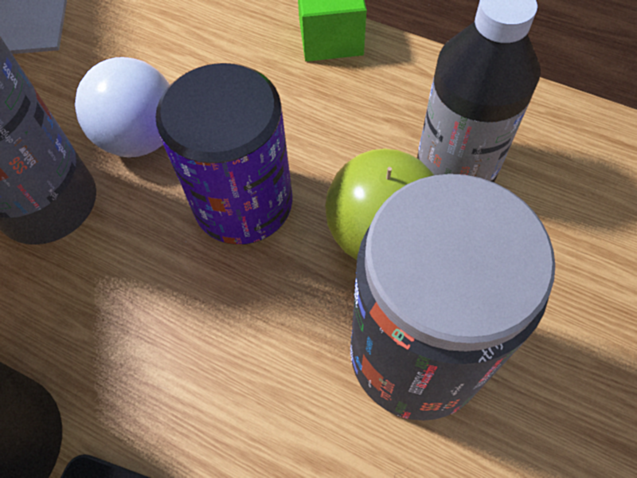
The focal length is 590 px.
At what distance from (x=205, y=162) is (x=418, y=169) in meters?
0.13

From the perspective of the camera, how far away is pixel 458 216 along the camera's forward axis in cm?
25.7

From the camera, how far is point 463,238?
25.2 cm

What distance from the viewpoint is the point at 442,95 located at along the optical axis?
1.186ft

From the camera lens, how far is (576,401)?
368 mm

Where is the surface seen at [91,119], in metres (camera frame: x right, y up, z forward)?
(-0.158, 0.083, 0.410)

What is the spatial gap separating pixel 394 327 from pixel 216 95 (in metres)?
0.18

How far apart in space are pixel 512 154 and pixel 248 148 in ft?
0.74

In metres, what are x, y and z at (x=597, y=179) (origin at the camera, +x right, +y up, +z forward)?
(0.209, 0.044, 0.442)

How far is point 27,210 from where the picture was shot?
391 millimetres

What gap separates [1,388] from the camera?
0.31 m

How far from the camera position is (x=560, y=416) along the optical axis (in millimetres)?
365

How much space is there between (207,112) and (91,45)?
244 mm

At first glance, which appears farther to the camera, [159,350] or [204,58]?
[204,58]

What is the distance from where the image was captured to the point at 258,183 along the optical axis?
0.36 meters

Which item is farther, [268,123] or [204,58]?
[204,58]

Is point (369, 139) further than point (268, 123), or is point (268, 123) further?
point (369, 139)
